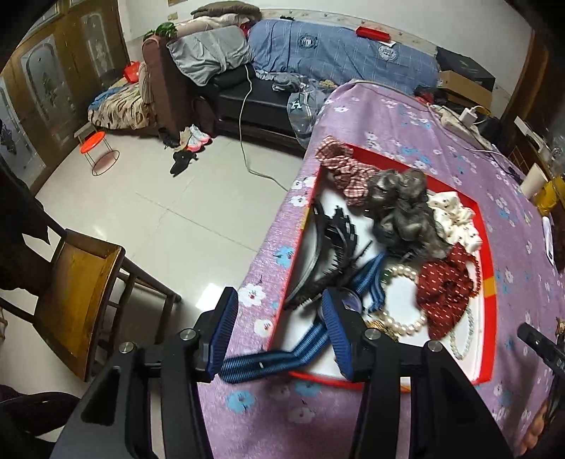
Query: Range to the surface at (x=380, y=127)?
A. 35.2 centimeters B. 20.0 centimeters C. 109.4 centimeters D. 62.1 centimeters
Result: A. 35.2 centimeters
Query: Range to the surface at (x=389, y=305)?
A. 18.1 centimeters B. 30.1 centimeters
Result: A. 18.1 centimeters
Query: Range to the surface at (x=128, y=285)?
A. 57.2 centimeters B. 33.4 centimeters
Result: A. 57.2 centimeters
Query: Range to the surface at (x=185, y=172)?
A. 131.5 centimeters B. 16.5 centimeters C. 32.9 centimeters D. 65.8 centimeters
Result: A. 131.5 centimeters
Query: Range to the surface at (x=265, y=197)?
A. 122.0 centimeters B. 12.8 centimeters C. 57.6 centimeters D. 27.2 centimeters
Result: A. 122.0 centimeters
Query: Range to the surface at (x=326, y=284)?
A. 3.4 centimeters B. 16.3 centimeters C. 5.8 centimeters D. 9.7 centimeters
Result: B. 16.3 centimeters
